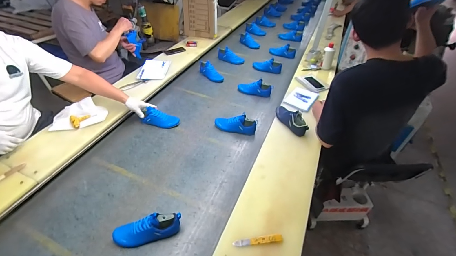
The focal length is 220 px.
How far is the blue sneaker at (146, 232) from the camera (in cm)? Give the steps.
Edge pixels: (112, 237), (181, 216)
True size parallel to the image plane: about 25.5 cm
Size in pixels = sqrt((181 - 112)^2 + (237 - 216)^2) = 72 px
Depth = focal length * true size / size in pixels = 220 * 25.5 / 72 = 77.9 cm
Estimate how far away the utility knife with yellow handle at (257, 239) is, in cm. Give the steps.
Edge pixels: (232, 244), (282, 237)
True size parallel to the image plane: about 17.2 cm
Size in pixels = sqrt((282 - 232)^2 + (244 - 237)^2) = 50 px
Depth = focal length * true size / size in pixels = 220 * 17.2 / 50 = 75.7 cm
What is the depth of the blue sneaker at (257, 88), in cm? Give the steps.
Edge pixels: (237, 85), (271, 90)
True size parallel to the image plane: about 23.5 cm
Size in pixels = sqrt((271 - 237)^2 + (90 - 85)^2) = 34 px
Depth = focal length * true size / size in pixels = 220 * 23.5 / 34 = 152.1 cm
